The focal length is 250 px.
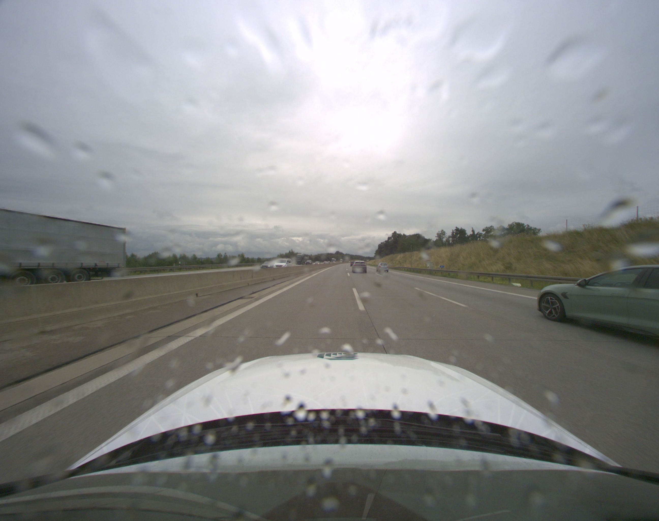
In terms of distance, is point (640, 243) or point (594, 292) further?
point (640, 243)

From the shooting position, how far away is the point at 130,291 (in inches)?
283

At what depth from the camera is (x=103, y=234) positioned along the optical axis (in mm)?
16357

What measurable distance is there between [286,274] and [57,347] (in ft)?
64.5

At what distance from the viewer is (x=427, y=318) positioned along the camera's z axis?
254 inches

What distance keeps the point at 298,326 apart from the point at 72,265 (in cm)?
1694

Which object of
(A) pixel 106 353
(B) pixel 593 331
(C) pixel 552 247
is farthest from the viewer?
(C) pixel 552 247

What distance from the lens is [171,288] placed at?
8843 mm

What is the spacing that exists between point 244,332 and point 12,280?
584 inches

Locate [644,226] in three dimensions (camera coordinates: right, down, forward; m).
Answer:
(19.26, -2.01, 15.29)

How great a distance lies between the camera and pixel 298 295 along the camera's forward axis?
10.9 metres

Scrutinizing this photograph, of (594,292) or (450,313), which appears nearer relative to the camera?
(594,292)

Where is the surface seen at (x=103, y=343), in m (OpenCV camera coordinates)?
(-4.32, 1.56, 4.62)

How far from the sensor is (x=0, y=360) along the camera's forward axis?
146 inches

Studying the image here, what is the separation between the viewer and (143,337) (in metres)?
5.05

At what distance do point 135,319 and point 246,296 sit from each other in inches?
182

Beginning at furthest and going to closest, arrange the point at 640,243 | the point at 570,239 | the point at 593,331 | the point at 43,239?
the point at 570,239, the point at 640,243, the point at 43,239, the point at 593,331

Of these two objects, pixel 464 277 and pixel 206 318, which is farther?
pixel 464 277

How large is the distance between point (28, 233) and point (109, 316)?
11.6 metres

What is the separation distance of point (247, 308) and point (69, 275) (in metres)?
14.4

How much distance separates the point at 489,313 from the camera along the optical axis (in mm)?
7124

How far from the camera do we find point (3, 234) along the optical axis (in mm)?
11547

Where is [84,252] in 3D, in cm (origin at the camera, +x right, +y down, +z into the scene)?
(-1533, -41, 1515)
